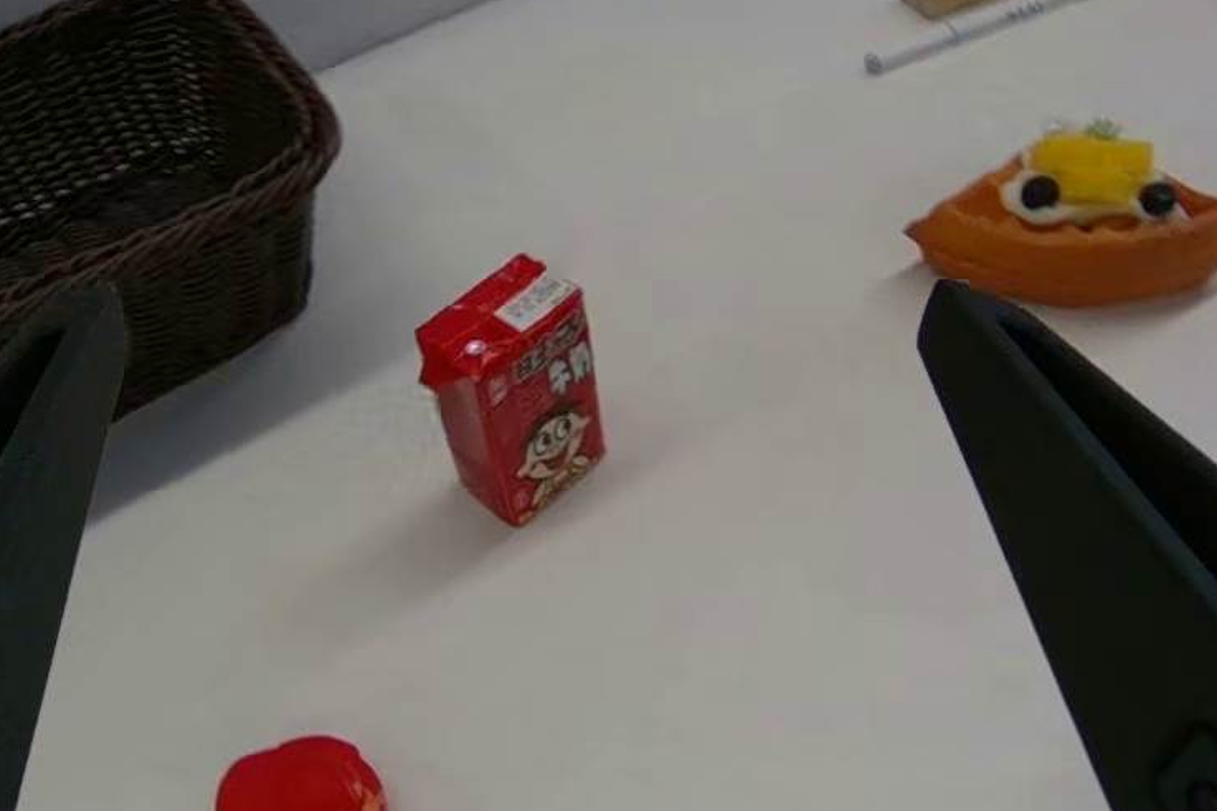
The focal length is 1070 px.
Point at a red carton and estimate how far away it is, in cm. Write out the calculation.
Position in the image: (516, 393)
Edges: (441, 421), (593, 361)
Apparent span = √((593 - 441)² + (421 - 361)²) = 163 px
Physical span ≈ 5.5 cm
Depth = focal length × physical span / apparent span = 1070 × 5.5 / 163 = 36.1 cm
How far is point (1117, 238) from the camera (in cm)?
38.1
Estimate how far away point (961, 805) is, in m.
0.296
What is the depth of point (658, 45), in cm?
58.4
